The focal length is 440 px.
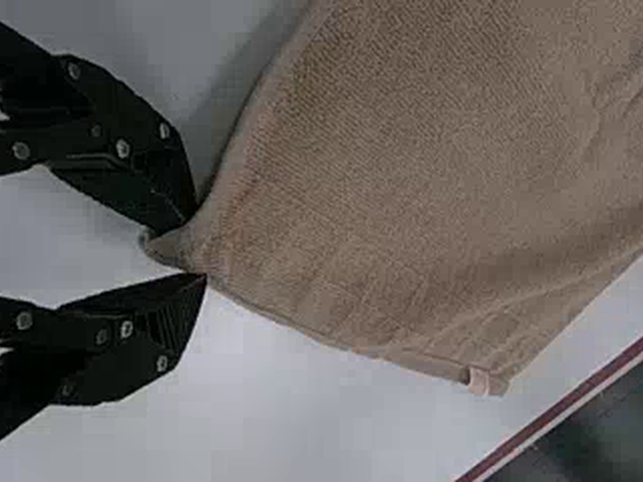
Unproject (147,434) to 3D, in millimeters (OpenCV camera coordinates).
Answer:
(-102, 115, 266)

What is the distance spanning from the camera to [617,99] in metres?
0.239

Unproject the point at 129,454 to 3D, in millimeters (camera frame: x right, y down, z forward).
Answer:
(-114, 128, 269)

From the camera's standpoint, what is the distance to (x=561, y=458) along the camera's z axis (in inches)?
115.37

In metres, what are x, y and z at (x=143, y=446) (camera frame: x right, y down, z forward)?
(-0.106, 0.124, 0.270)

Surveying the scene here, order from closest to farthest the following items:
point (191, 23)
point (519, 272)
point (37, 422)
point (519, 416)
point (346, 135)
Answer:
point (191, 23), point (346, 135), point (37, 422), point (519, 272), point (519, 416)

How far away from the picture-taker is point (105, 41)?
0.537 ft

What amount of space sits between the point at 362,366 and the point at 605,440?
372.4 centimetres

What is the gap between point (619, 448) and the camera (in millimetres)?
3276

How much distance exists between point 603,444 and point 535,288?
376.7 cm

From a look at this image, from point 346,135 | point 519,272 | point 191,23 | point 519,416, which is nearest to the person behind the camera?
point 191,23

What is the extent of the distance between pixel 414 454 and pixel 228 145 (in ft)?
1.070

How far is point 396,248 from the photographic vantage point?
0.241m

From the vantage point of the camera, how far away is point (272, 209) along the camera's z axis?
21.1 cm

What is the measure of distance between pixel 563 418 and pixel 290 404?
9.468 ft

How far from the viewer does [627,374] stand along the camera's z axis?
2.544 metres

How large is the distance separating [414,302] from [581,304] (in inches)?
6.30

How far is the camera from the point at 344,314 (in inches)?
9.89

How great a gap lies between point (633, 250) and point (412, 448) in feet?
0.795

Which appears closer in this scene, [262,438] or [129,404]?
[129,404]

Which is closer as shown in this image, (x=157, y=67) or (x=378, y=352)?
(x=157, y=67)

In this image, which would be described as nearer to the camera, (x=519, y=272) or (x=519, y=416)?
(x=519, y=272)

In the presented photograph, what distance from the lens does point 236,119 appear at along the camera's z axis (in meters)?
0.194
